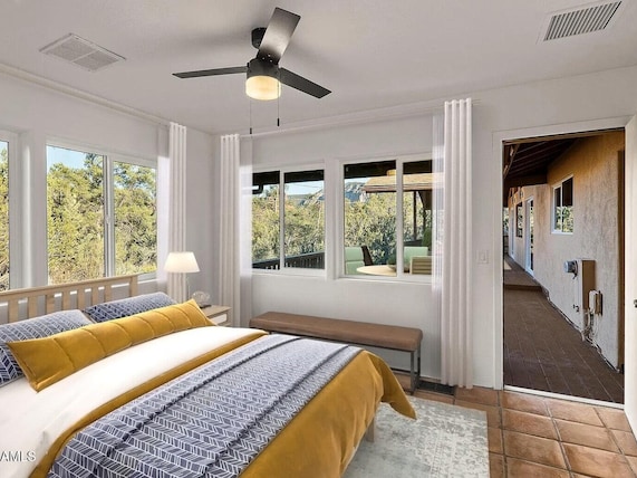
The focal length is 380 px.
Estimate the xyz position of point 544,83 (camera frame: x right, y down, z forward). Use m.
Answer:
(1.82, -1.26, 3.18)

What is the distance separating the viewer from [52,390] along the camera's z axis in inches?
72.9

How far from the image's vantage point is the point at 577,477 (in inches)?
88.0

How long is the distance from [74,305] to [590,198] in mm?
5506

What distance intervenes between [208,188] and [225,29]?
8.51 ft

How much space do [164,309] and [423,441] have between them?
2.05 m

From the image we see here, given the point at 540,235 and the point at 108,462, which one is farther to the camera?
the point at 540,235

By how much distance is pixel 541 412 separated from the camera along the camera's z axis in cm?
299

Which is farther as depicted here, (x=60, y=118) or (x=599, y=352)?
(x=599, y=352)

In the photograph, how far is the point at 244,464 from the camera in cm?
138

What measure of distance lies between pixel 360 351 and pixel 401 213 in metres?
1.72

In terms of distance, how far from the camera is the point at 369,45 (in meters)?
2.50

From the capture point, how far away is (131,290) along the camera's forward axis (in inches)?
138

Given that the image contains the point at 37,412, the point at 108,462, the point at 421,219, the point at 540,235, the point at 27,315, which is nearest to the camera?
the point at 108,462

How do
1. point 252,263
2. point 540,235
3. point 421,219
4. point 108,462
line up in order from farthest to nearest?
point 540,235 > point 252,263 > point 421,219 > point 108,462

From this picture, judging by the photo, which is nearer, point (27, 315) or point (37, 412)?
point (37, 412)

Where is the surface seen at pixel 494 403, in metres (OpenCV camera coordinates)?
(1.40, 1.31, 3.13)

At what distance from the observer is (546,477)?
7.33 feet

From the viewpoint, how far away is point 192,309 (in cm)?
307

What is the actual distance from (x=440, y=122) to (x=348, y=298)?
1905 mm

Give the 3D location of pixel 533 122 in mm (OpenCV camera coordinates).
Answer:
(1767, -959, 3234)

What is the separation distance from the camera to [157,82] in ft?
10.0

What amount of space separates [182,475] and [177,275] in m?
2.91
